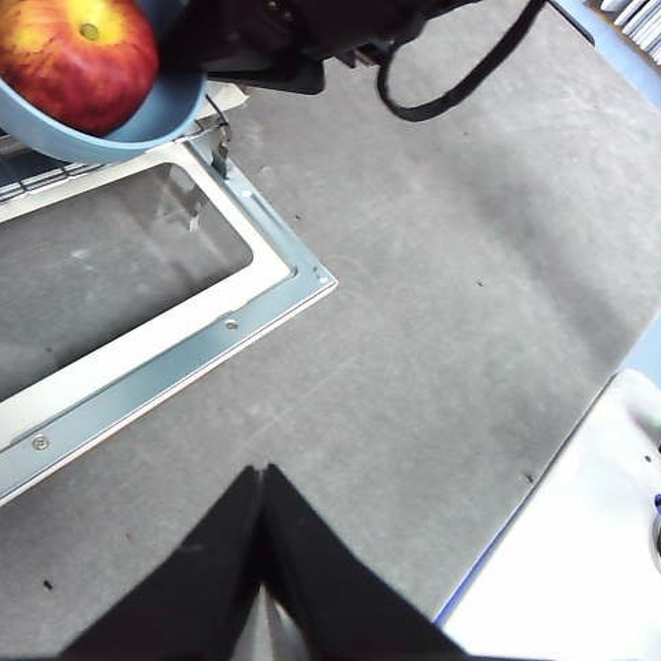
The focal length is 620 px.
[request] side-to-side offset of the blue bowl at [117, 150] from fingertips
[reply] 2.6 in to the left
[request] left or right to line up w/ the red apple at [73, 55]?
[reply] left
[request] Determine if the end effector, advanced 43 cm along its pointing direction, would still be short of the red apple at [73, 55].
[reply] no
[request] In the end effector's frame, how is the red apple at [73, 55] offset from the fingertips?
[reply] 3.2 in to the left, 3.4 in up and 7.4 in forward
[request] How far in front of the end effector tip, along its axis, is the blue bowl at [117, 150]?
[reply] 7.4 in
